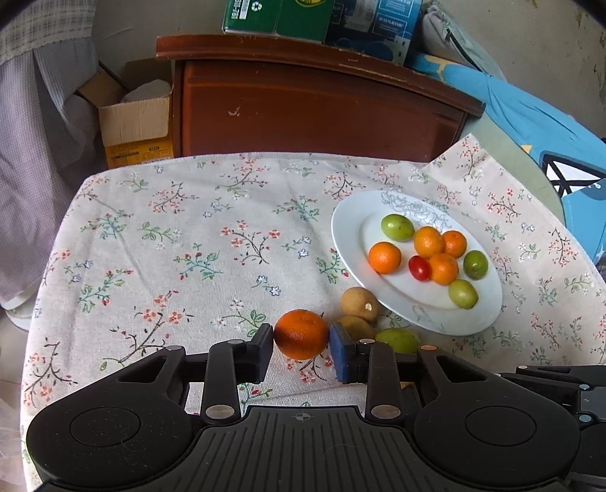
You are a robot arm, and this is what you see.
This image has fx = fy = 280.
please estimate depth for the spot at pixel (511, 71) 68.6 centimeters
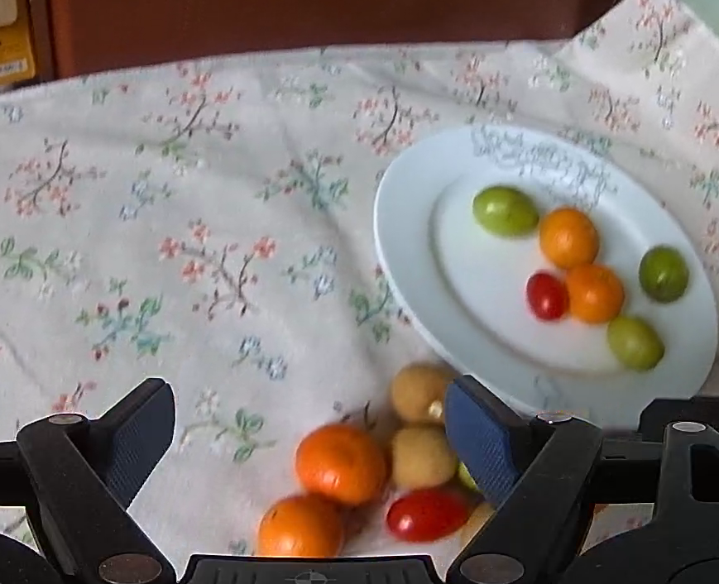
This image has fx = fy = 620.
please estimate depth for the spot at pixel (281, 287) 27.7 centimeters
